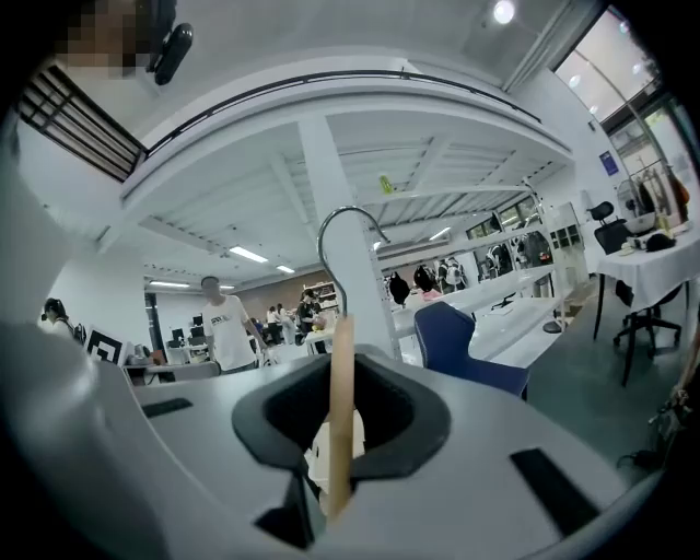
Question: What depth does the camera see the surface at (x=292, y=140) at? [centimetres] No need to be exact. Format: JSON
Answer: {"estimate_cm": 118}

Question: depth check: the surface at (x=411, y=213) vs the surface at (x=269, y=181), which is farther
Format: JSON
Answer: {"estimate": "surface at (x=269, y=181)"}

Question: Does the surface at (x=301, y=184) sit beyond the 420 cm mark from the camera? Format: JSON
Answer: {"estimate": false}

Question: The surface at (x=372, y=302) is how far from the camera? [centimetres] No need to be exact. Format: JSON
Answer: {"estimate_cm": 82}

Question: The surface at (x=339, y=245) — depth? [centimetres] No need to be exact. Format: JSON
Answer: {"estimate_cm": 85}

